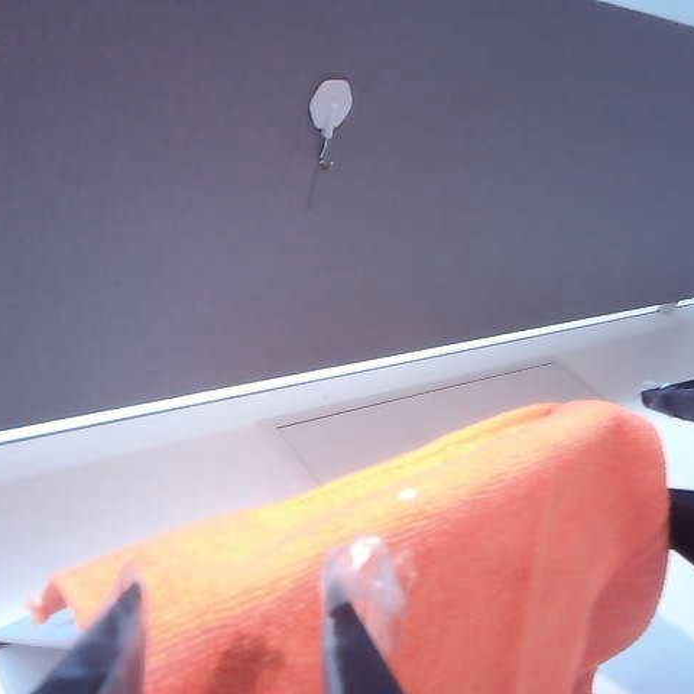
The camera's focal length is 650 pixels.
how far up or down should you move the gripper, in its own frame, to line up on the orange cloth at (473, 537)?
6.9 centimeters down

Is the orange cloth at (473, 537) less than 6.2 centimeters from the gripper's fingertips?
No

